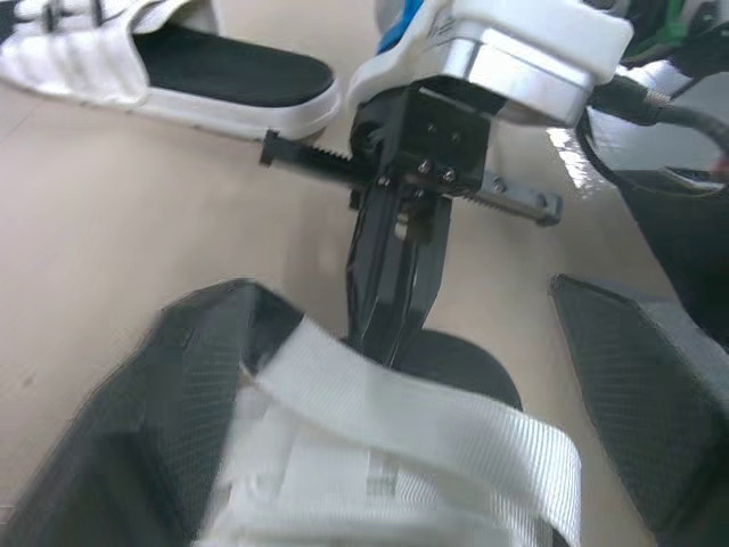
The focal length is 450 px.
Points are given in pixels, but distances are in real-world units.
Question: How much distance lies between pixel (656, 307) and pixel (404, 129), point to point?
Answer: 0.102 m

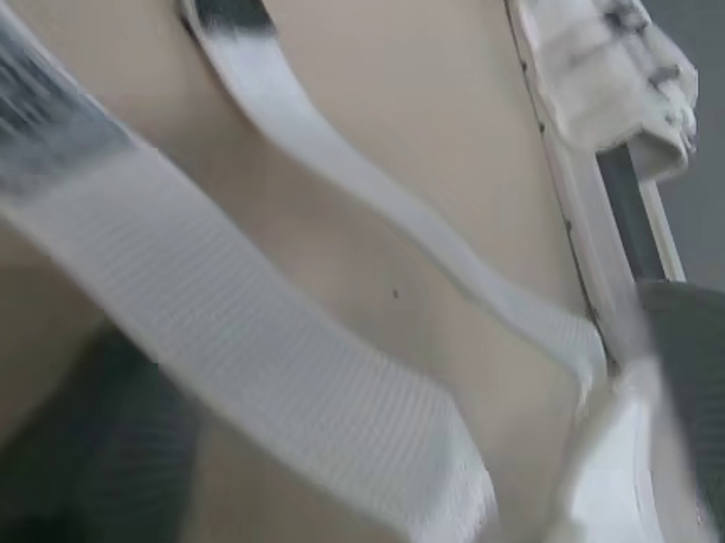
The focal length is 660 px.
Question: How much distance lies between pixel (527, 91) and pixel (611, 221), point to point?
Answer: 0.080 m

